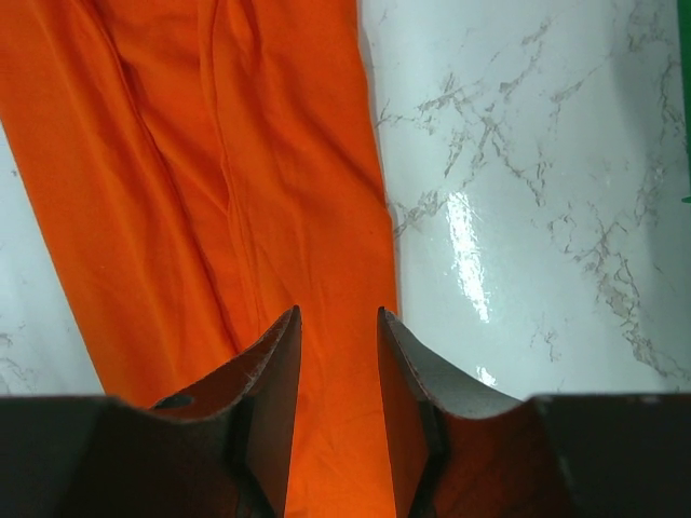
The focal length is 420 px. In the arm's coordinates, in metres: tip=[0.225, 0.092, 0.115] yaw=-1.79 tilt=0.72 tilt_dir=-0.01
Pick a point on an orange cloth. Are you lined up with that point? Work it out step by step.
Orange cloth: pixel (190, 137)
Going straight down, the gripper lands at: (370, 269)
Error right in the image: about -0.105 m
Error up in the image: about 0.076 m
Image right, in the arm's axes = (cos(yaw), sin(yaw)) = (cos(-1.79), sin(-1.79)) = (-0.217, -0.976)
Image up, in the arm's axes = (-sin(yaw), cos(yaw)) = (0.976, -0.217)
Move = error right * image right + error up * image up = -0.105 * (-0.217, -0.976) + 0.076 * (0.976, -0.217) = (0.097, 0.086) m
Target = tip + move = (0.225, 0.092) + (0.097, 0.086) = (0.322, 0.178) m
Distance to move = sqrt(0.097^2 + 0.086^2) = 0.130 m
Lined up (within 0.02 m)? 0.130 >= 0.02, so no
